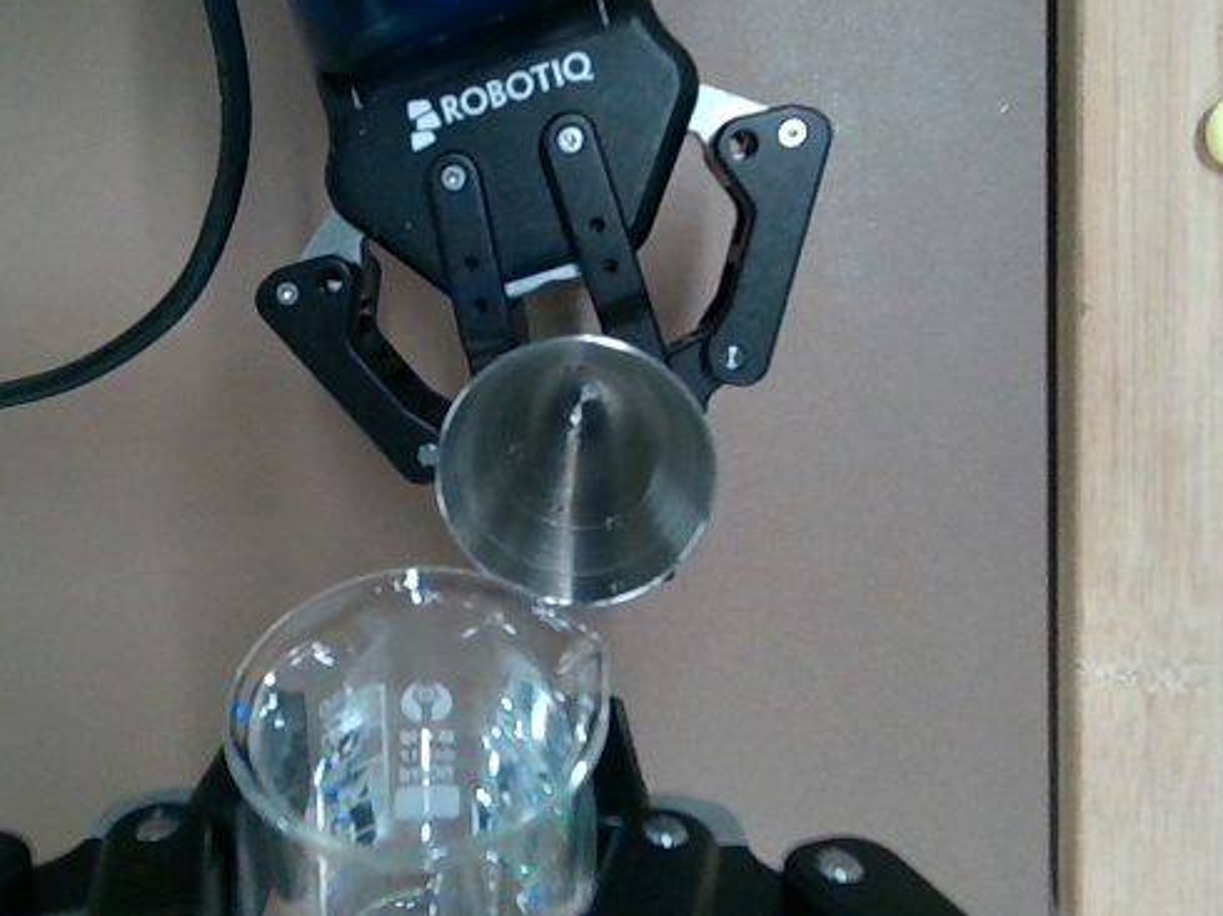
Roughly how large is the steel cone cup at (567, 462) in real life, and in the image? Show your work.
True span ~ 4.4 cm
Endpoints: (450, 411), (706, 523)
Span in the image = sqrt((706 - 450)**2 + (523 - 411)**2) = 279 px
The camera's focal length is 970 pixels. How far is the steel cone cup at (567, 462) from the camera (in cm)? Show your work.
Distance = focal length * true span / span in the image = 970 * 4.4 / 279 = 15.3 cm
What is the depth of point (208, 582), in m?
0.343
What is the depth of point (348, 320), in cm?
19.0
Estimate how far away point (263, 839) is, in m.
0.132
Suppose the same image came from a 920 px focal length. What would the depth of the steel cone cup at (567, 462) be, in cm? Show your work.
Distance = focal length * true span / span in the image = 920 * 4.4 / 279 = 14.5 cm
